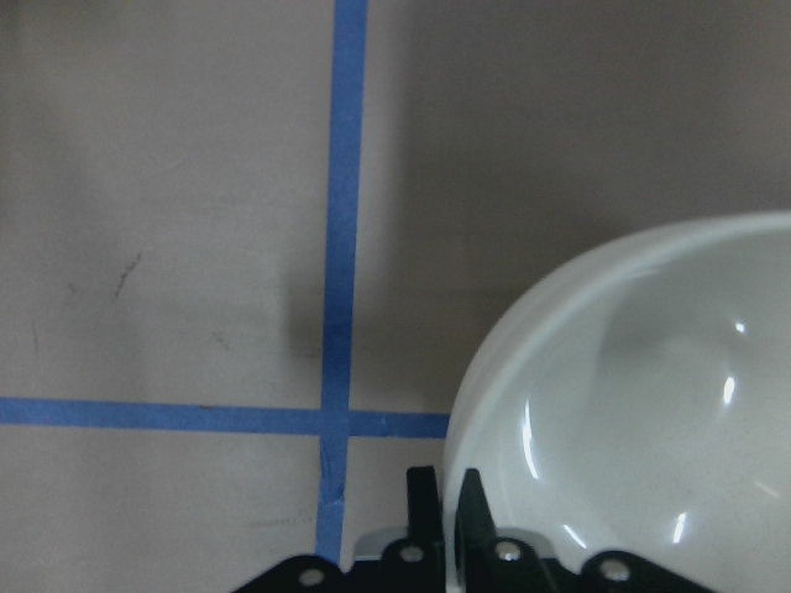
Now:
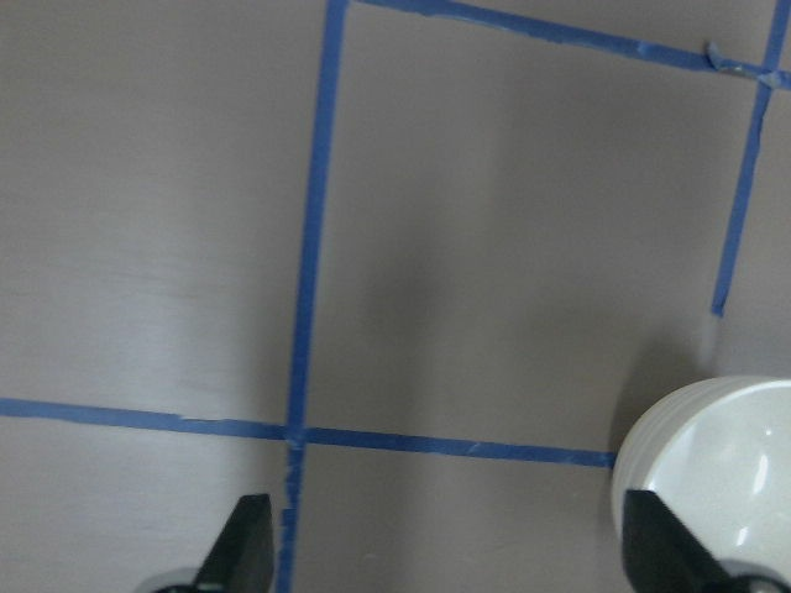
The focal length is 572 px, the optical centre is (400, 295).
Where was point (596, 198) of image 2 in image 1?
out of view
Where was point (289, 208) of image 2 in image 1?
out of view
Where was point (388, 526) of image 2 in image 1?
out of view
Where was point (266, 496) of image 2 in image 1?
on the gripper
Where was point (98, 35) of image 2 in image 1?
out of view
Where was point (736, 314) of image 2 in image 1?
out of view
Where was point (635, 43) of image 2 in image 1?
out of view
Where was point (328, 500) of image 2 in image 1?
out of view
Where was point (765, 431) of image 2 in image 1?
out of view
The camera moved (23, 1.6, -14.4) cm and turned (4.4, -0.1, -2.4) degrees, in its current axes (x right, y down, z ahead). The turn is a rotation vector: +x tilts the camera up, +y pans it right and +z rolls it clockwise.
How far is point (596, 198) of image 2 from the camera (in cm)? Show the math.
Same point in image 1: out of view, so can't triangulate
Estimated depth ≈ 36.0 cm
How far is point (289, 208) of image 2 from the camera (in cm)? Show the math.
Same point in image 1: out of view, so can't triangulate
Estimated depth ≈ 34.9 cm
